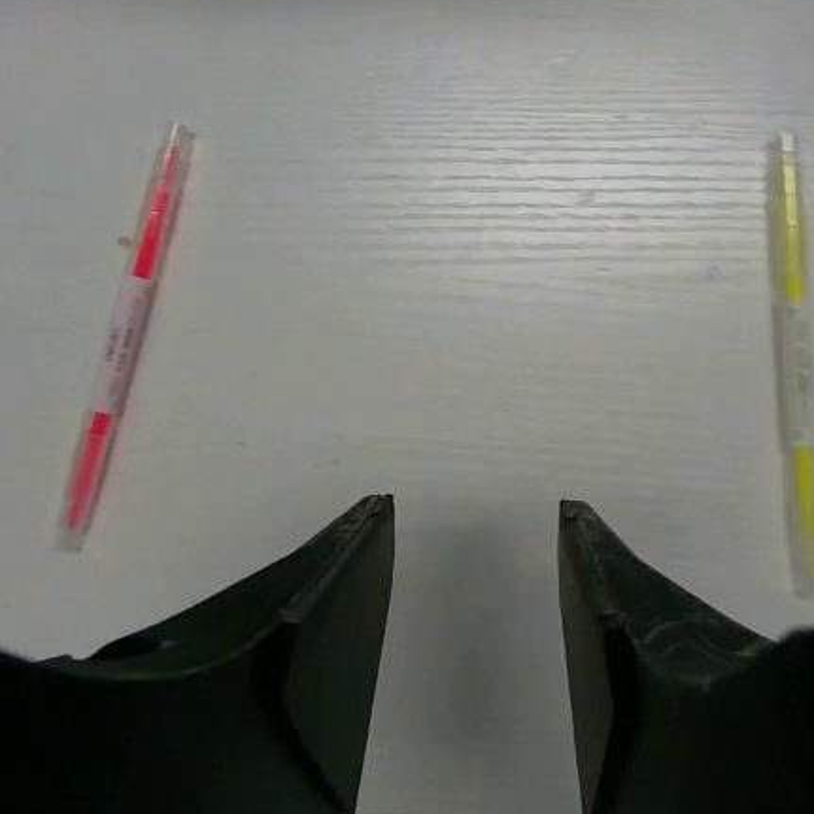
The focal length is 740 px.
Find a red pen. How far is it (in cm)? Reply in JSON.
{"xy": [133, 303], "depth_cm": 25.6}
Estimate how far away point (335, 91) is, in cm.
24.6
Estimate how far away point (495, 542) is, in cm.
26.0
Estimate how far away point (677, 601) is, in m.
0.092
